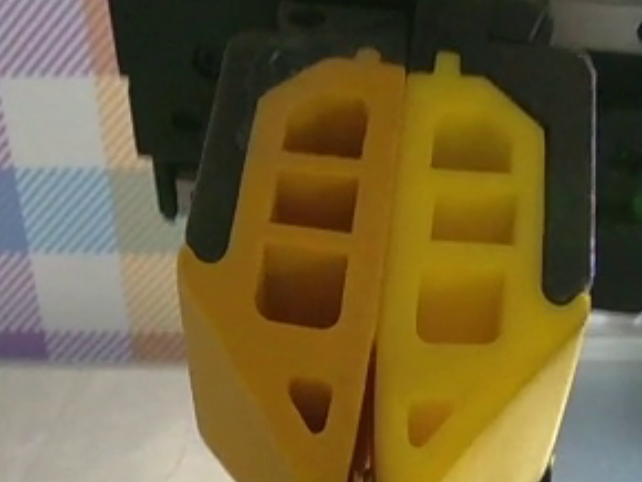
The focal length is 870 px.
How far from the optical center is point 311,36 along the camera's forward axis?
12.9cm

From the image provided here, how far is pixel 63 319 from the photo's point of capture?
0.884m

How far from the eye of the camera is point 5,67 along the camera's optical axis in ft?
2.534

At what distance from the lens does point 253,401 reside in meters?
0.098

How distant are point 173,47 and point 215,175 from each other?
4.2 centimetres

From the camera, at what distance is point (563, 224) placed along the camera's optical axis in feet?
0.357

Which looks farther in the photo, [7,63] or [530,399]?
[7,63]

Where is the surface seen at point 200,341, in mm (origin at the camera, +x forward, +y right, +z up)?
(106, -15, -12)

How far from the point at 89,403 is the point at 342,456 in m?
0.700

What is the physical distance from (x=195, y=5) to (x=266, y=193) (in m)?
0.046

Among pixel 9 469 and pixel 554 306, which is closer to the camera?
pixel 554 306

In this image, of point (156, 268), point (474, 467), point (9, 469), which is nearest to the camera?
point (474, 467)

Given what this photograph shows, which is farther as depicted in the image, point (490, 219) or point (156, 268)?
point (156, 268)

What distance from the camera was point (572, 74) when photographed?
0.122 m

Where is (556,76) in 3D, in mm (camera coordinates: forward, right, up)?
(122, 34, 23)

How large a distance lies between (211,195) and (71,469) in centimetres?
62.1

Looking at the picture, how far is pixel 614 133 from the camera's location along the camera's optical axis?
0.490 ft

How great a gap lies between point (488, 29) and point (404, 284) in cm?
4.5

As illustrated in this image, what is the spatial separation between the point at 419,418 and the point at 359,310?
0.56 inches

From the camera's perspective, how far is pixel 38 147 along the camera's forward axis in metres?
0.804

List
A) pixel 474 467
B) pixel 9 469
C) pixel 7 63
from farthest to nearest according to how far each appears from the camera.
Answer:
pixel 7 63 > pixel 9 469 > pixel 474 467

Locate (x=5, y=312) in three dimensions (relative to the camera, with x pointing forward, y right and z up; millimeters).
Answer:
(885, -317, -72)

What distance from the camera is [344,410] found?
3.82 inches
